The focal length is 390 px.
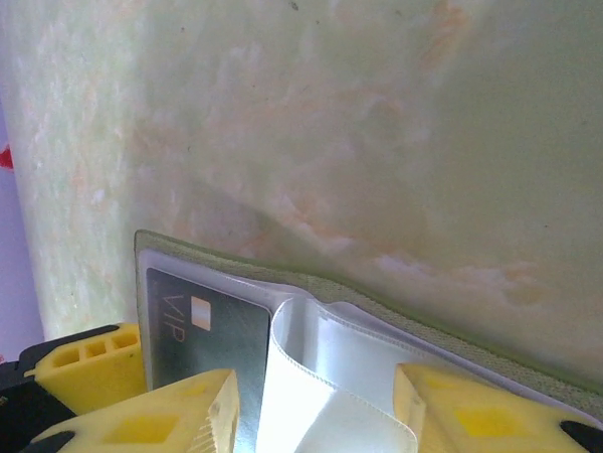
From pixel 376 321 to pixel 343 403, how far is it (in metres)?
0.03

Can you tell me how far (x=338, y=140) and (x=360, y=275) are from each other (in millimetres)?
39

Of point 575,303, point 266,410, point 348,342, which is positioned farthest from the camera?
point 266,410

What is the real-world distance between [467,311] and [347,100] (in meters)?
0.06

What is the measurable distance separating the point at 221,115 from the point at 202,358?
0.299 ft

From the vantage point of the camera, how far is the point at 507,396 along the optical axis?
7.1cm

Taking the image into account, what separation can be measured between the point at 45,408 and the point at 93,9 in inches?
8.19

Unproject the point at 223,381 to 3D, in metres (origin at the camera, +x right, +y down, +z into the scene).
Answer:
(-0.016, 0.033, 0.082)

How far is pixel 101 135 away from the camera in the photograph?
24.5cm

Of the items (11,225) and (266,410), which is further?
(11,225)

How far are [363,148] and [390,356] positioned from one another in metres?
0.06

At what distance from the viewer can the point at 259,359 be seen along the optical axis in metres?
0.13

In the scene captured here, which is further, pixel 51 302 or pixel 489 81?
pixel 51 302

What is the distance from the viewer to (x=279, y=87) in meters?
0.12

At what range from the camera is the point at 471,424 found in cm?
7.1

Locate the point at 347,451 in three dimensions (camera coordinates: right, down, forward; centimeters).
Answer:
(1.4, 6.7, 11.4)

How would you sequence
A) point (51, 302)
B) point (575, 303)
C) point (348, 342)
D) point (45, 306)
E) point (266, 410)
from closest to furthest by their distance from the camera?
point (575, 303)
point (348, 342)
point (266, 410)
point (51, 302)
point (45, 306)

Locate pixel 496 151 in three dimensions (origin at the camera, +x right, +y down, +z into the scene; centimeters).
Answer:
(4.1, -1.6, 8.1)

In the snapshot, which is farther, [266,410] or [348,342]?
[266,410]

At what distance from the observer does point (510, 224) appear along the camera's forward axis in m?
0.08

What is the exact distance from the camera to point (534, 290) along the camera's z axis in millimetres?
80

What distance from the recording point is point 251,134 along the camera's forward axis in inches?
5.46

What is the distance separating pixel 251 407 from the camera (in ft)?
0.44
